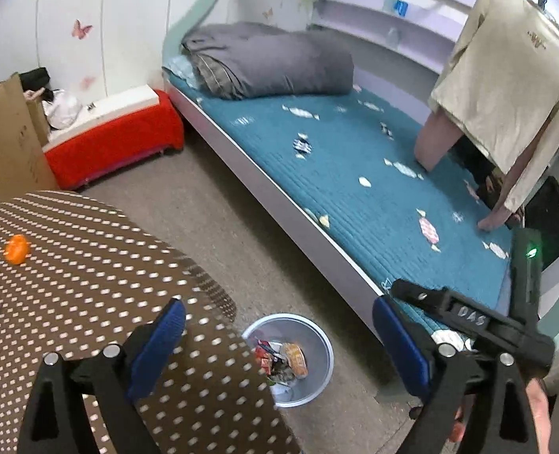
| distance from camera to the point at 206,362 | 133 mm |
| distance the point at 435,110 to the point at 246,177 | 723 mm |
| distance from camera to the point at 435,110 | 647 mm |
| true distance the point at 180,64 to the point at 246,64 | 515 mm |
